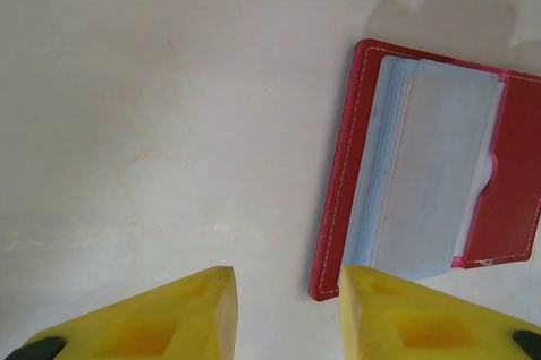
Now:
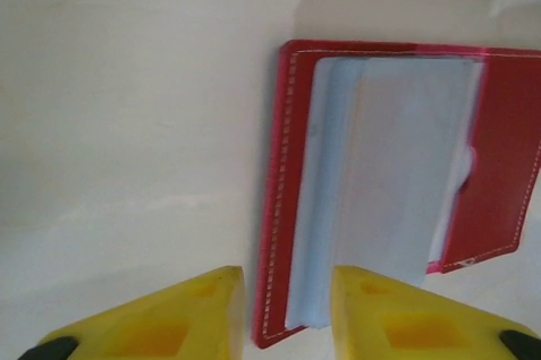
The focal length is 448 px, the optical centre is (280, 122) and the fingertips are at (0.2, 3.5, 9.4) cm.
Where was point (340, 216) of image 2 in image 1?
[390, 190]
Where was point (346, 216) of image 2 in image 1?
[394, 191]
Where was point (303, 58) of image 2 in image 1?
[372, 53]
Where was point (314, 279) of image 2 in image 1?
[365, 243]
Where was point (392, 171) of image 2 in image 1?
[432, 159]
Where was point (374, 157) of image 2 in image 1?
[419, 143]
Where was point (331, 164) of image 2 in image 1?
[386, 143]
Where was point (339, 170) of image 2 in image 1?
[392, 149]
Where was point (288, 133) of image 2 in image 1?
[356, 111]
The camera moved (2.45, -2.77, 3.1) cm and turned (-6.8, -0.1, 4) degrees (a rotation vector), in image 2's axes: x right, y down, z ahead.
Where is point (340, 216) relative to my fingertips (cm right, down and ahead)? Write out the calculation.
Match in image 1: (390, 190)
Lens distortion: small
With the camera's turn undone = (390, 190) rotated by (6.8, 0.1, -4) degrees = (392, 129)
Parallax in y = 129 - 216 = -87 px
Pixels from centre = 129 - 122 = 7 px
Depth = (focal length * move down - pixels from centre * move ahead) / parallax = (448 * (-2.77) - 7 * 3.1) / (-87) = (-1240.96 - 21.7) / (-87) = -1262.66 / (-87) = 14.5 cm
Right of the camera = (x - centre x) * depth / focal length = (340 - 280) * 14.5 / 448 = 1.9 cm
Down from the camera = (y - centre y) * depth / focal length = (216 - 122) * 14.5 / 448 = 3.0 cm
From the fingertips = (right, down, depth) - fingertips = (1.9, 3.0, 14.5) - (0.2, 3.5, 9.4) = (1.7, -0.5, 5.1) cm
Between the fingers? no
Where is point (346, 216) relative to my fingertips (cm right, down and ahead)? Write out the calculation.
Match in image 1: (394, 191)
Lens distortion: small
With the camera's turn undone = (394, 191) rotated by (6.8, 0.1, -4) degrees = (396, 129)
Parallax in y = 129 - 216 = -87 px
Pixels from centre = 129 - 122 = 7 px
Depth = (focal length * move down - pixels from centre * move ahead) / parallax = (448 * (-2.77) - 7 * 3.1) / (-87) = (-1240.96 - 21.7) / (-87) = -1262.66 / (-87) = 14.5 cm
Right of the camera = (x - centre x) * depth / focal length = (346 - 280) * 14.5 / 448 = 2.1 cm
Down from the camera = (y - centre y) * depth / focal length = (216 - 122) * 14.5 / 448 = 3.0 cm
From the fingertips = (right, down, depth) - fingertips = (2.1, 3.0, 14.5) - (0.2, 3.5, 9.4) = (1.9, -0.5, 5.1) cm
Between the fingers? no
